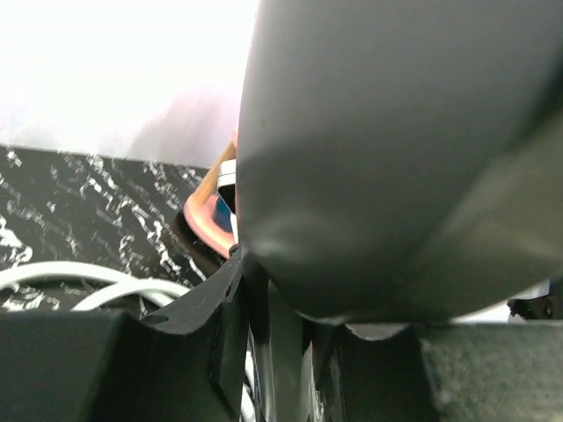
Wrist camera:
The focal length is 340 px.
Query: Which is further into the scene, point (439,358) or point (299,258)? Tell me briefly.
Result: Point (299,258) is the more distant one.
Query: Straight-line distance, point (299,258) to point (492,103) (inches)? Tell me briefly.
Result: approx 1.9 inches
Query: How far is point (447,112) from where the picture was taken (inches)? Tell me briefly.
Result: Its depth is about 1.9 inches.
